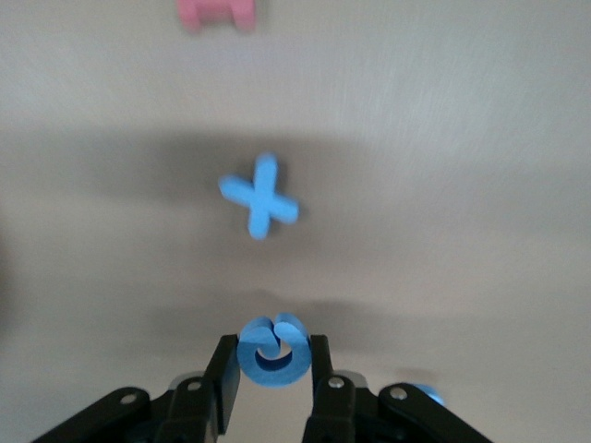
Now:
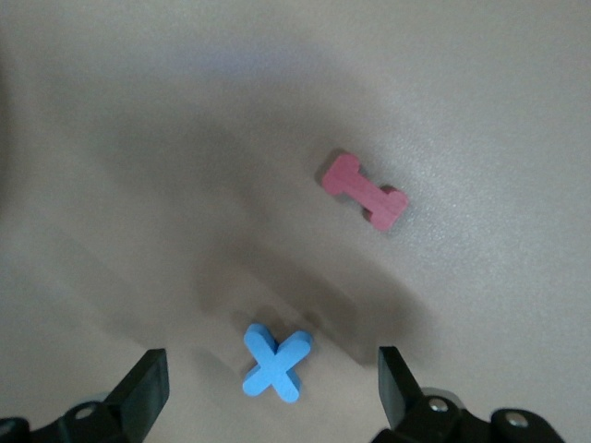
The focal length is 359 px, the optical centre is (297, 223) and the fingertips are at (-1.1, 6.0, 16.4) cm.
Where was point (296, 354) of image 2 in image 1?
[269, 175]
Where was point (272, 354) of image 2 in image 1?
[252, 191]
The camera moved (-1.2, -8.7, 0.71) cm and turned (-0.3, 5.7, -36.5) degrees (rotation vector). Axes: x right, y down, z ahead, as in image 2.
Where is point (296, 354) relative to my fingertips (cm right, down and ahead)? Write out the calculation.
In image 1: (269, 175)
Lens distortion: small
With the camera's turn undone = (269, 175) rotated by (0.3, -5.7, 36.5) degrees = (270, 154)
Shift in y = 154 - 354 = -200 px
Pixels from centre = 154 - 223 = -69 px
Depth = (focal length * move down - pixels from centre * move ahead) / shift = (359 * (-8.7) - (-69) * 0.71) / (-200) = (-3123.3 - (-48.99)) / (-200) = -3074.31 / (-200) = 15.4 cm
Right of the camera = (x - centre x) * depth / focal length = (296 - 297) * 15.4 / 359 = 0.0 cm
Down from the camera = (y - centre y) * depth / focal length = (354 - 223) * 15.4 / 359 = 5.6 cm
Offset = (right, down, depth) - fingertips = (0.0, 5.6, 15.4) - (-1.1, 6.0, 16.4) = (1.1, -0.4, -1.0) cm
Between the fingers? yes
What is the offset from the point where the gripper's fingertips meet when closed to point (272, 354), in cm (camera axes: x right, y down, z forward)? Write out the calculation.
In image 1: (252, 191)
Lens distortion: small
With the camera's turn undone = (252, 191) rotated by (0.3, -5.7, 36.5) degrees = (247, 157)
Shift in y = 157 - 354 = -197 px
Pixels from centre = 157 - 223 = -66 px
Depth = (focal length * move down - pixels from centre * move ahead) / shift = (359 * (-8.7) - (-66) * 0.71) / (-197) = (-3123.3 - (-46.86)) / (-197) = -3076.44 / (-197) = 15.6 cm
Right of the camera = (x - centre x) * depth / focal length = (272 - 297) * 15.6 / 359 = -1.1 cm
Down from the camera = (y - centre y) * depth / focal length = (354 - 223) * 15.6 / 359 = 5.7 cm
Offset = (right, down, depth) - fingertips = (-1.1, 5.7, 15.6) - (-1.1, 6.0, 16.4) = (0.0, -0.3, -0.8) cm
Between the fingers? yes
